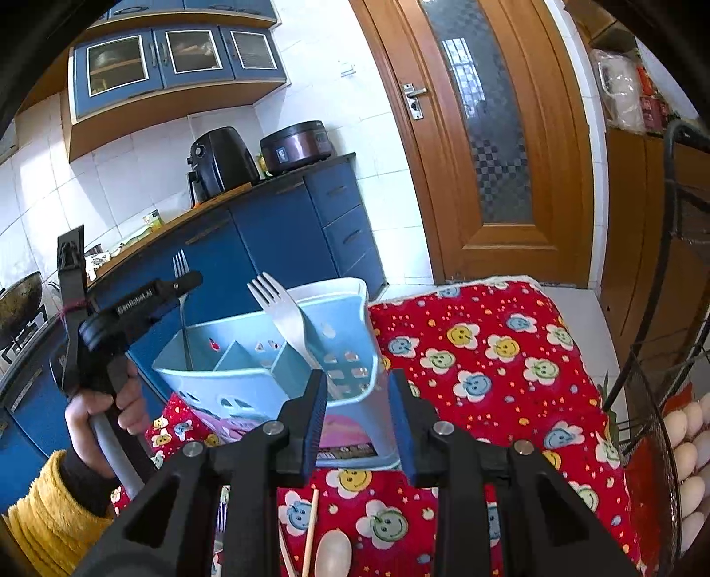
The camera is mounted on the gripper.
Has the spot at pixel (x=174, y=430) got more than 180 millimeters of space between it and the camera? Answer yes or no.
Yes.

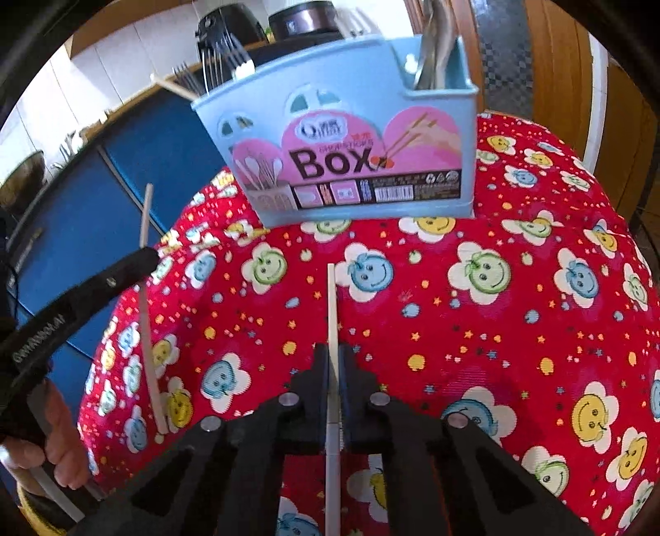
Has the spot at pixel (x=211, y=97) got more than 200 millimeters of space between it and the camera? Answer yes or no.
No.

